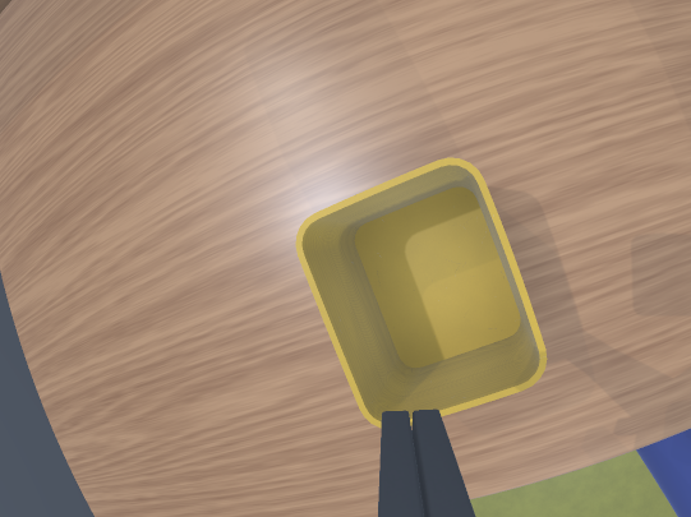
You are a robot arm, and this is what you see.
> the bin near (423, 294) less than 0.1 m from the end effector fingertips
no
> Measure how far pixel (372, 82) sits above or below the gripper's centerline in the wrist view. Give it in metres.
up 0.088 m
> Which side would I find pixel (345, 456) on relative to my fingers, left or right?
left
> In the approach direction, what's the distance between the fingertips and pixel (399, 332) in metres?
0.167 m
> Need the vertical delta between the gripper's pointing axis and pixel (345, 456) in gripper coordinates. Give it in metres.
down 0.155 m
> Relative to my fingertips, how far to the side is pixel (372, 82) in metres?
left 0.003 m
> Check whether the end effector's approach axis comes within 0.027 m of pixel (399, 332).
no
